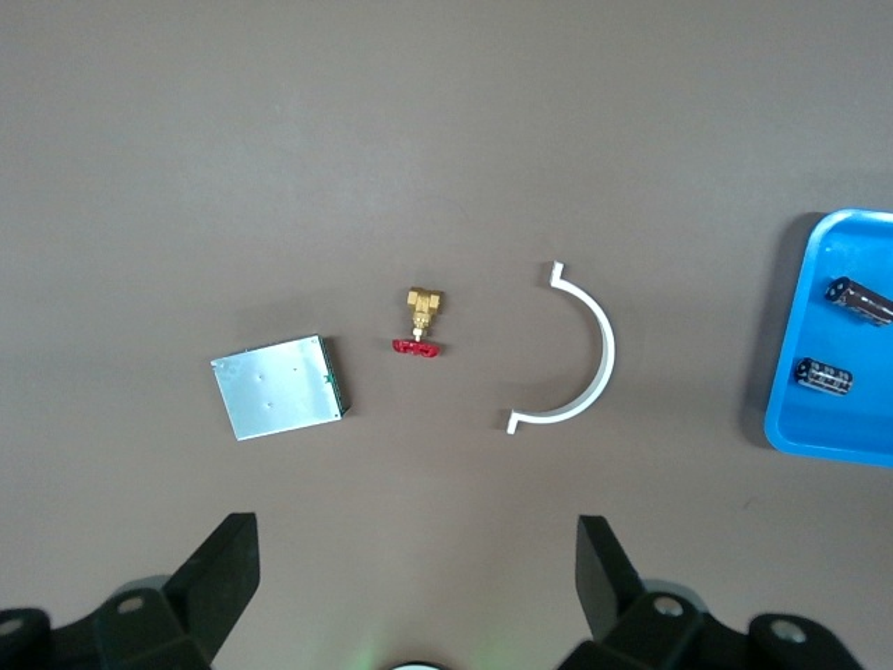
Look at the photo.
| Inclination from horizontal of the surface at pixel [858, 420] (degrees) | 1° |
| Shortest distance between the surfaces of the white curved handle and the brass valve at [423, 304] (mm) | 112 mm |
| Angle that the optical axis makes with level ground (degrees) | 79° |
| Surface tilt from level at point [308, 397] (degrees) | 1° |
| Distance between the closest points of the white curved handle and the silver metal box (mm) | 182 mm |
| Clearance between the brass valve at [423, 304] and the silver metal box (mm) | 96 mm |
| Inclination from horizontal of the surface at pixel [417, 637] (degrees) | 0° |
